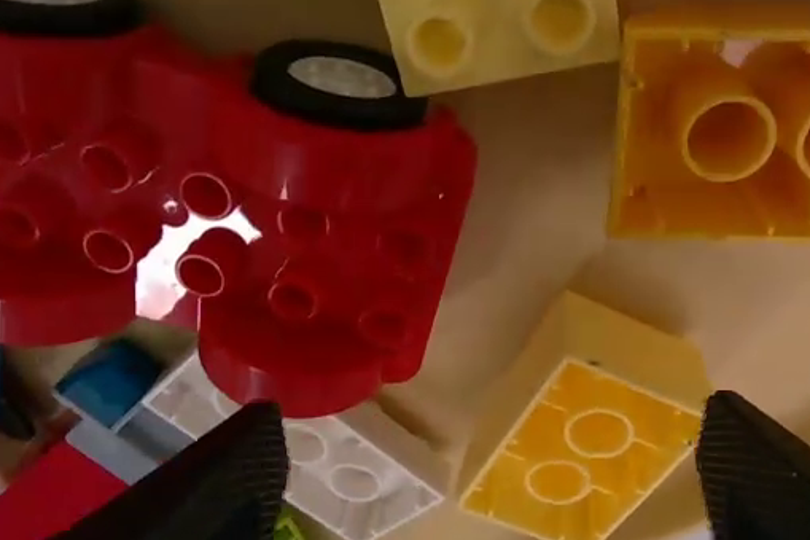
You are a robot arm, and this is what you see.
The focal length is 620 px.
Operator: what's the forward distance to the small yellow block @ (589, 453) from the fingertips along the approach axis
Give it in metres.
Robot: 0.021 m in the pointing direction.
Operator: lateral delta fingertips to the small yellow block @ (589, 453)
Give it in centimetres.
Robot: 2.0 cm to the right to line up with the small yellow block @ (589, 453).
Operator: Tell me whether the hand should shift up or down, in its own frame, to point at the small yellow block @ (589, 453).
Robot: In the gripper's frame, the vertical direction toward the small yellow block @ (589, 453) is down.
